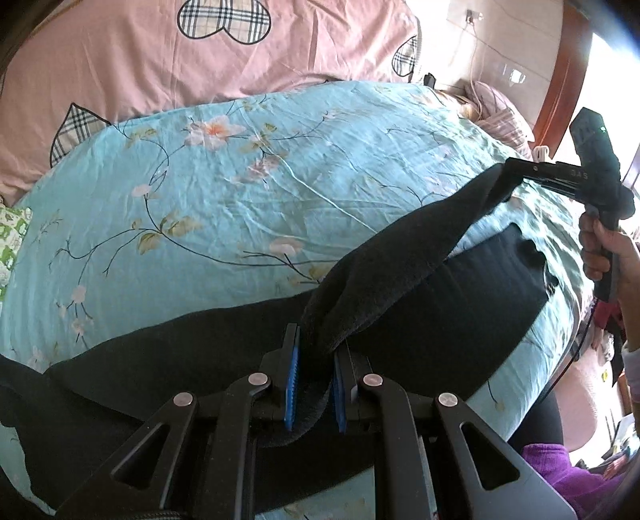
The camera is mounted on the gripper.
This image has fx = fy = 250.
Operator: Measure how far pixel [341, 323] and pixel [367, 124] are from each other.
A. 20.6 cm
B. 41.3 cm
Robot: B
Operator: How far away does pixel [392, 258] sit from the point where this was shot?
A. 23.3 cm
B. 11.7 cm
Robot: B
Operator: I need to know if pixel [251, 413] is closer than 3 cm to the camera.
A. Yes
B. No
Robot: B
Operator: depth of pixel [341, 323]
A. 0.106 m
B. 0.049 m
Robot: A
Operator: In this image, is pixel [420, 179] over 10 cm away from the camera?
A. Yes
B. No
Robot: A
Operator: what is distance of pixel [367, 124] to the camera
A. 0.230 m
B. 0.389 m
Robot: B
